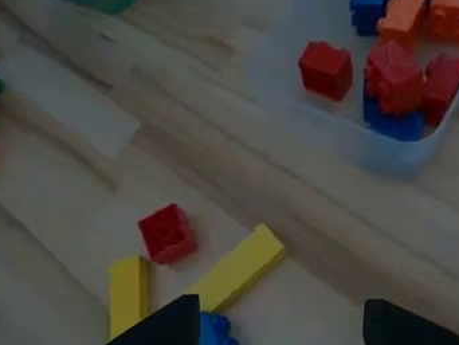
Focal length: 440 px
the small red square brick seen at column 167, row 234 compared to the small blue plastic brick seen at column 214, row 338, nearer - The small blue plastic brick.
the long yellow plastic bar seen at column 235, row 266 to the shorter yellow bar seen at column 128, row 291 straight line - 8.2 cm.
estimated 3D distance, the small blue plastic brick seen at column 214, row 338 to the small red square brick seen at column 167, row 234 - 8.9 cm.
